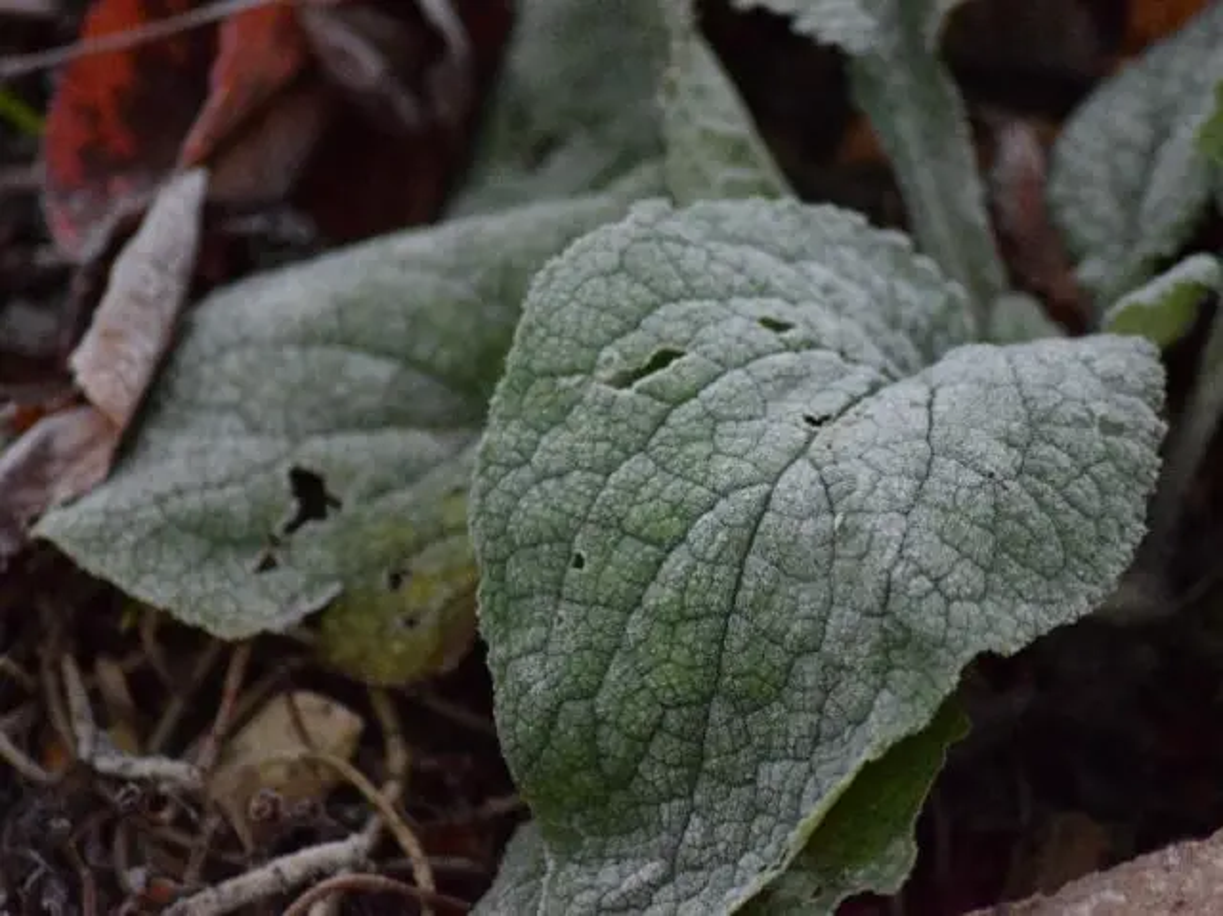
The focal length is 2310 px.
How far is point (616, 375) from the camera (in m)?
0.301
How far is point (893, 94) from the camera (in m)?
0.373
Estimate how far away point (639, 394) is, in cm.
29.8
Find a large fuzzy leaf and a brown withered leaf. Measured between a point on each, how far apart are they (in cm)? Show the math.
Large fuzzy leaf: at (323, 444), depth ≈ 34.9 cm
Brown withered leaf: at (142, 303), depth ≈ 36.2 cm
Offset across the image ≈ 3.7 cm
Depth offset = 36.2 - 34.9 = 1.3 cm
Total distance = √(offset across the image² + depth offset²) = √(3.7² + 1.3²) = 3.9 cm
